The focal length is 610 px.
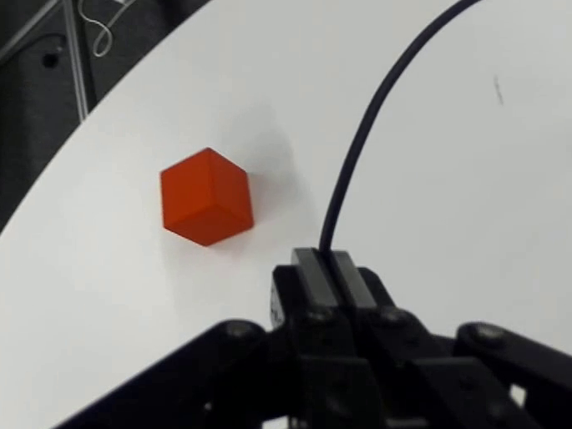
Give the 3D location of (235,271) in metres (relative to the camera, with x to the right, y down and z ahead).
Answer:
(-0.040, 0.044, 0.467)

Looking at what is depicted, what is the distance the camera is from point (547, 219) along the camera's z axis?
351 mm

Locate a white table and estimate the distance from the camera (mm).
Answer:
(61, 295), 598 mm

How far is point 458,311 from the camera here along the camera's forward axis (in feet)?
1.178

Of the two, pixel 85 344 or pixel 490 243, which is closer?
pixel 490 243

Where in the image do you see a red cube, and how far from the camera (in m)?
[206, 198], 0.442 m

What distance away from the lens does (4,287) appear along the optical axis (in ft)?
2.227

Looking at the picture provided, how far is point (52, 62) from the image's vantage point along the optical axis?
2763mm

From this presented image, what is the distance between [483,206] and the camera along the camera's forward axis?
37.4 centimetres

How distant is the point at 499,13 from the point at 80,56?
2.374 meters

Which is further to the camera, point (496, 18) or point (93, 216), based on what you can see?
point (93, 216)

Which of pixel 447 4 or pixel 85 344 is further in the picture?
pixel 85 344

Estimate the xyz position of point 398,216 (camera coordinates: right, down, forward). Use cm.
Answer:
(7.1, 0.2, 40.2)

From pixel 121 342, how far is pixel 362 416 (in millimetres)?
461

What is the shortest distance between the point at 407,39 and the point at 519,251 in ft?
0.589

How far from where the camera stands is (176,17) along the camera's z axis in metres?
2.161

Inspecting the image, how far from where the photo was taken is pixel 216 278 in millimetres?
475

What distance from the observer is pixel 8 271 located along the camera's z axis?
0.684 meters

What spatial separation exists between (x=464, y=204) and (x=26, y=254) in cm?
49.7
